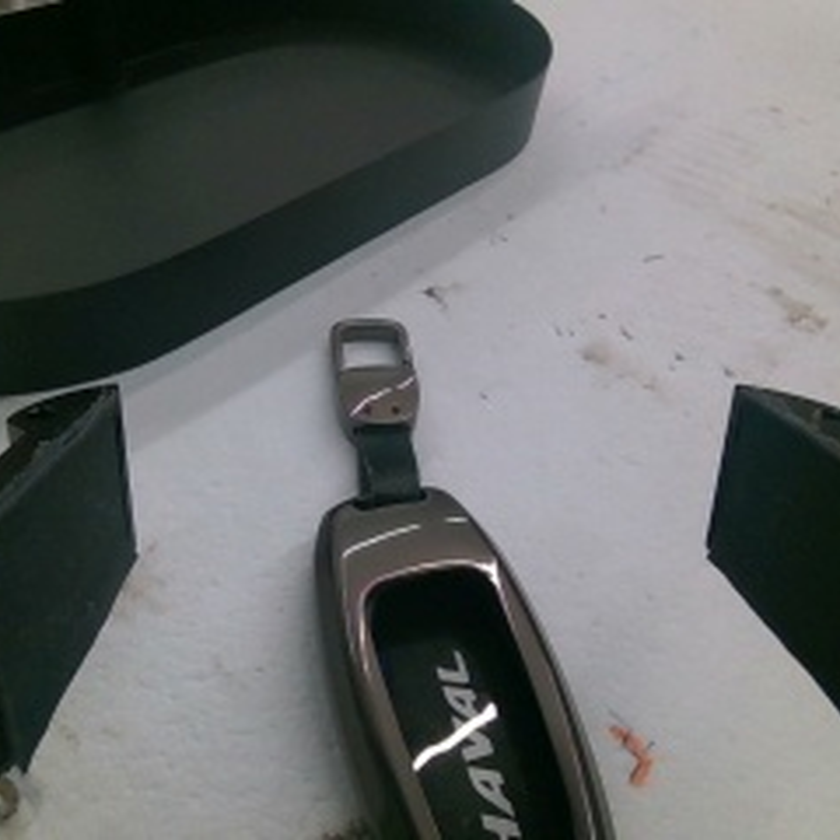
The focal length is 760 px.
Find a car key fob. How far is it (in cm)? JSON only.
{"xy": [463, 733], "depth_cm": 12.7}
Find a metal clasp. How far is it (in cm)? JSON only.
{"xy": [376, 386], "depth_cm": 19.5}
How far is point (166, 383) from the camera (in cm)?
19.6
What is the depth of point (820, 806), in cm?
13.8
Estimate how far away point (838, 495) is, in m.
0.08
